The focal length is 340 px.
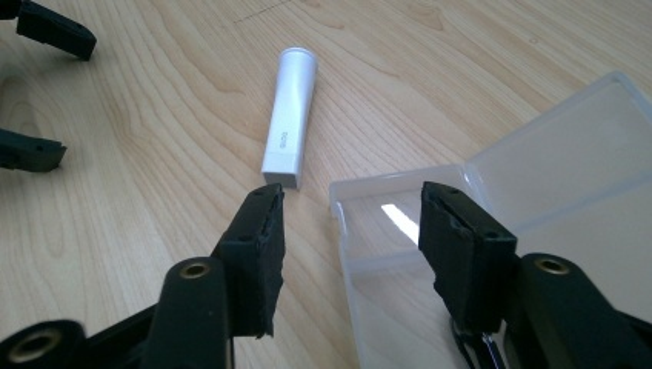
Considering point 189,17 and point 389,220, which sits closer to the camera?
point 389,220

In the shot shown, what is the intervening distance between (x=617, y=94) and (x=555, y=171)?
3.7 centimetres

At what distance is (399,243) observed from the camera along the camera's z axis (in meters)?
0.175

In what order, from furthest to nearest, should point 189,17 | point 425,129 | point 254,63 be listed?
1. point 189,17
2. point 254,63
3. point 425,129

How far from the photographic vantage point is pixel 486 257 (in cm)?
6.9

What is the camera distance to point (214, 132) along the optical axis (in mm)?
210

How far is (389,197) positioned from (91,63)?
9.16 inches

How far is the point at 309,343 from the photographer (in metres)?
0.153

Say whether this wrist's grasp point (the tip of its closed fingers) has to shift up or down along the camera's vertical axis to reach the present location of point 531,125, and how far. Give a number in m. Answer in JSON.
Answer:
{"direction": "up", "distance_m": 0.035}

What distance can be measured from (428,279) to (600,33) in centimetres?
24.5

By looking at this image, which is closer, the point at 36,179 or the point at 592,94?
the point at 592,94

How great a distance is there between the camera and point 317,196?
0.188 meters

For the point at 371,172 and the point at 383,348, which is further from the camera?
the point at 371,172

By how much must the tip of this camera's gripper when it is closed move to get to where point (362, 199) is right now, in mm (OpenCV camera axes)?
(12, 2, 75)

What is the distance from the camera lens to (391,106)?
22.0cm

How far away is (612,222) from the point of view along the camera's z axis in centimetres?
13.1

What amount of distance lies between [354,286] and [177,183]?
11.5 centimetres

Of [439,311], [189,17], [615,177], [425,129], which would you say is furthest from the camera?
[189,17]

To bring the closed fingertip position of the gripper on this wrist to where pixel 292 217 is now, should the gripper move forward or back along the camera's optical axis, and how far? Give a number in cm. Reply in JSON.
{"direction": "forward", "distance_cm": 7.0}

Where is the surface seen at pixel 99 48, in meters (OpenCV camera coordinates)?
(-0.170, -0.102, 0.249)

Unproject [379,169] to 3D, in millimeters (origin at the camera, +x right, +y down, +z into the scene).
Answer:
(32, -8, 197)

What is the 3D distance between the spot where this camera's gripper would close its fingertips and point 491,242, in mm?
51

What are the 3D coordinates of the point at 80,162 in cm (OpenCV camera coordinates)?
(-14.7, -1.3, 20.0)

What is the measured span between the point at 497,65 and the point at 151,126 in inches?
9.48

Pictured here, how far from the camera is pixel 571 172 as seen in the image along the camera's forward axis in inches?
5.67

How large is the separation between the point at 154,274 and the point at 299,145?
9.9 centimetres

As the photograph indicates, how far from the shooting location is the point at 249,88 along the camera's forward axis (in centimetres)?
22.8
